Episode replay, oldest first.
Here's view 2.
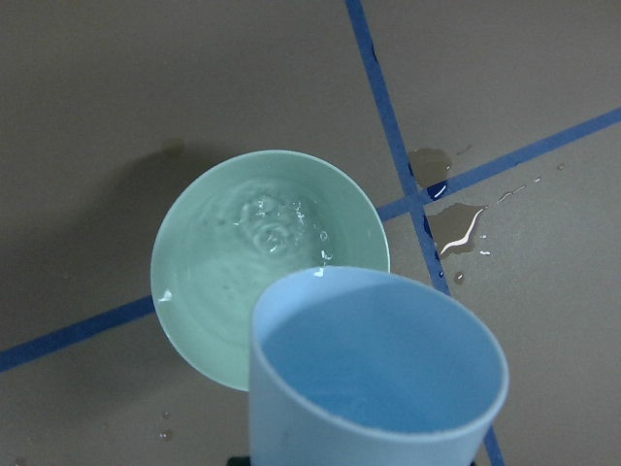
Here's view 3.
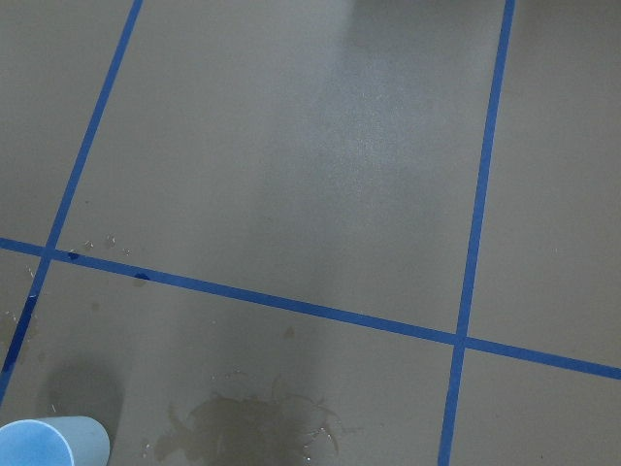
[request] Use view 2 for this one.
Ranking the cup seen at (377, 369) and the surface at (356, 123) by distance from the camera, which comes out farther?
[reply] the surface at (356, 123)
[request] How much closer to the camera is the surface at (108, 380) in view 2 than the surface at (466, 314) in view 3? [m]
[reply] 0.170 m
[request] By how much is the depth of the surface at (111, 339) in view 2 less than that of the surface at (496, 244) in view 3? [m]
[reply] 0.183 m
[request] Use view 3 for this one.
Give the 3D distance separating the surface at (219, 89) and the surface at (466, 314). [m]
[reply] 0.331 m
